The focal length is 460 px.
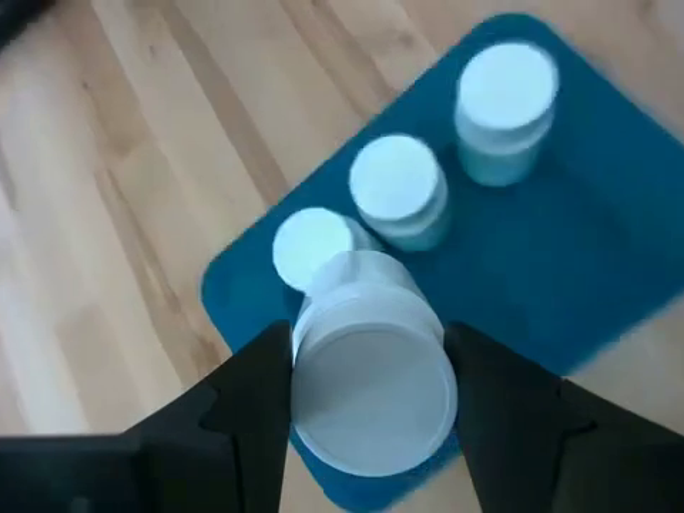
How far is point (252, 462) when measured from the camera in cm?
6.8

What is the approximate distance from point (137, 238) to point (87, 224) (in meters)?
0.045

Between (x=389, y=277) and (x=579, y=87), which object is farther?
(x=579, y=87)

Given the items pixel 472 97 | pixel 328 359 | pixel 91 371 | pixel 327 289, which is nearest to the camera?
pixel 328 359

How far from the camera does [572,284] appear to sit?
0.231m

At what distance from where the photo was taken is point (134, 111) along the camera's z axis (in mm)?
317

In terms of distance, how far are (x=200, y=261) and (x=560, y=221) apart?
0.208 m

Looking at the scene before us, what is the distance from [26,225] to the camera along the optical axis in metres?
0.332

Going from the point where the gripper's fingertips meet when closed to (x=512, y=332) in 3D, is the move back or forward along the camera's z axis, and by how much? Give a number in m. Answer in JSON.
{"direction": "forward", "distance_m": 0.126}

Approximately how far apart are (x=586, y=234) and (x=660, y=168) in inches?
1.80

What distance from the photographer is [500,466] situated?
0.078 metres

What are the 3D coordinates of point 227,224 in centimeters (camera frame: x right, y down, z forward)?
(-7.2, -2.0, 28.7)

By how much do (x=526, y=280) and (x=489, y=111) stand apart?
9.6cm

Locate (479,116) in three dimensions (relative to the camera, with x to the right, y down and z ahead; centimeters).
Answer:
(5.3, -5.4, 18.1)

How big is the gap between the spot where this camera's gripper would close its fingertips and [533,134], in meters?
0.125

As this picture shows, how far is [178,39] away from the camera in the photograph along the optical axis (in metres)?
0.315

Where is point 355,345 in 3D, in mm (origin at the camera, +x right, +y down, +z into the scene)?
(3, 18, 96)

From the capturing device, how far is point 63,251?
31.9cm

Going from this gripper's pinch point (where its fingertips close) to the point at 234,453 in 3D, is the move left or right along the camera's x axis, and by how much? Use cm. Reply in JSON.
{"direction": "left", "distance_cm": 2.1}

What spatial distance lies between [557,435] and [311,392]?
50 mm

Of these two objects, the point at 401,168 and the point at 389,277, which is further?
the point at 401,168

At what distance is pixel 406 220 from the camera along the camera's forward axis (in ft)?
0.617

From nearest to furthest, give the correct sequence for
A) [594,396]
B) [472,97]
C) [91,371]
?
[594,396], [472,97], [91,371]

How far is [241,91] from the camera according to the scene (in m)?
0.296

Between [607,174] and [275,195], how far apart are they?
17.9 centimetres

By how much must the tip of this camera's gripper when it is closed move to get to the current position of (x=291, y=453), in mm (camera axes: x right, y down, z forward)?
(-35, 91, 148)

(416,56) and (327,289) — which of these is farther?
(416,56)
